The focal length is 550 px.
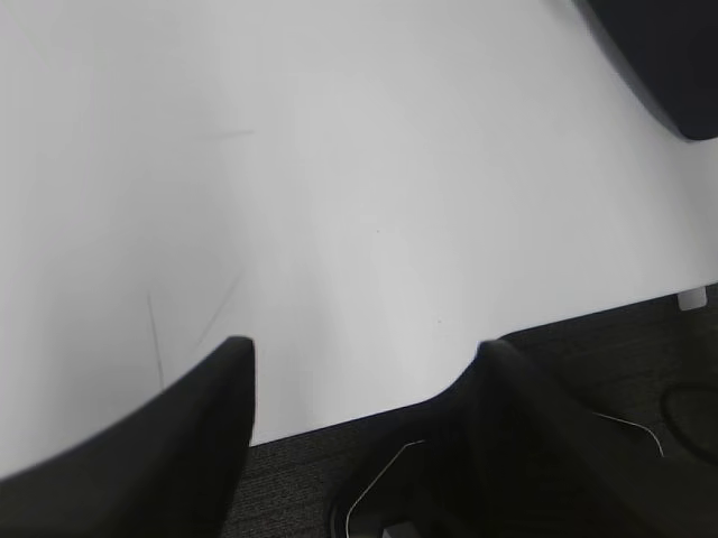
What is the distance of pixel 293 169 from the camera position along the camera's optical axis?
28.5 centimetres

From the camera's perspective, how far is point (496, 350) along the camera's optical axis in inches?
4.39

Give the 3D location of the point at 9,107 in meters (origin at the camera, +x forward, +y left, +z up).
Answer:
(0.270, 0.169, 0.070)

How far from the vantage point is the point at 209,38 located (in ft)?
0.959

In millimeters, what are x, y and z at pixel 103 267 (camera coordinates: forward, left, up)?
(261, 120, -8)

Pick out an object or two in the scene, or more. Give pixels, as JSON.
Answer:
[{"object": "lunch bag", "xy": [662, 57]}]

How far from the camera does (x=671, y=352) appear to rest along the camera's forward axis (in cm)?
94.8

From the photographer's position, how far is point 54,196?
264 millimetres

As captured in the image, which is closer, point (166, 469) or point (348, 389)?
point (166, 469)

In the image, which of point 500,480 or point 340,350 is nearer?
point 500,480

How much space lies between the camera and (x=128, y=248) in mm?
264

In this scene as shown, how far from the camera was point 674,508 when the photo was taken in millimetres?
61

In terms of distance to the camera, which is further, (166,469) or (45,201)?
(45,201)

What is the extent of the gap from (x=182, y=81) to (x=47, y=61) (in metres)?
0.065

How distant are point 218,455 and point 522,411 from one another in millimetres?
51

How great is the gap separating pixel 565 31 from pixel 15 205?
12.08 inches

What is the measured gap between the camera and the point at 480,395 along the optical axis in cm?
11.2

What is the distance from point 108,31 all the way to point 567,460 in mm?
298
